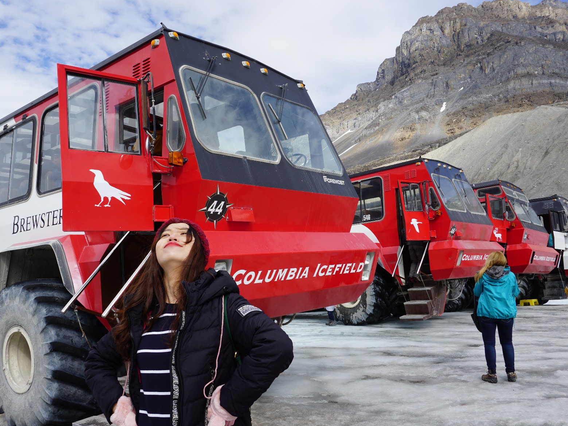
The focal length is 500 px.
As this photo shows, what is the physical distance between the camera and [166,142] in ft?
12.7

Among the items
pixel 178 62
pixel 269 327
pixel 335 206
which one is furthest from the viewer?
pixel 335 206

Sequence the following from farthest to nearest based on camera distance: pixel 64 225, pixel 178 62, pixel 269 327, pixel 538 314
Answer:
pixel 538 314 → pixel 178 62 → pixel 64 225 → pixel 269 327

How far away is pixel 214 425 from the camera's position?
183 cm

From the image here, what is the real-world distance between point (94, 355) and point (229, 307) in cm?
66

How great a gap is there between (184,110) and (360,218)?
22.6 ft

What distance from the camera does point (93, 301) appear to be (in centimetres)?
365

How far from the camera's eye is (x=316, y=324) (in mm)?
10905

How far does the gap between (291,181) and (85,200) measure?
70.9 inches

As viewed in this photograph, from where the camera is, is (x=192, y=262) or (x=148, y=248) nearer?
(x=192, y=262)

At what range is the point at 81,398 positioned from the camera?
140 inches

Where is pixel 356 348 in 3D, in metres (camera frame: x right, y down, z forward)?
(1.06, 1.99, 7.44)

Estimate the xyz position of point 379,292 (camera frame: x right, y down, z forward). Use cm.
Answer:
(178, 151, 959)

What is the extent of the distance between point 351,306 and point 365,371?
4087 millimetres

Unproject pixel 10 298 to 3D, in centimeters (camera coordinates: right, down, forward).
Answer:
(-219, 68, 387)

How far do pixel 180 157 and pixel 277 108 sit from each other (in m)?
1.42

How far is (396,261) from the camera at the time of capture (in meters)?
9.35

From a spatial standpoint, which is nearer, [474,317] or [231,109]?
[231,109]

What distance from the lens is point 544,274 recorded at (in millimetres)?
15280

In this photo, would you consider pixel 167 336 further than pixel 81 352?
No

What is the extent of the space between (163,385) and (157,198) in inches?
84.3

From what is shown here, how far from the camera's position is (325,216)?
477 centimetres

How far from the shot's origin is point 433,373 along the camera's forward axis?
5756 millimetres
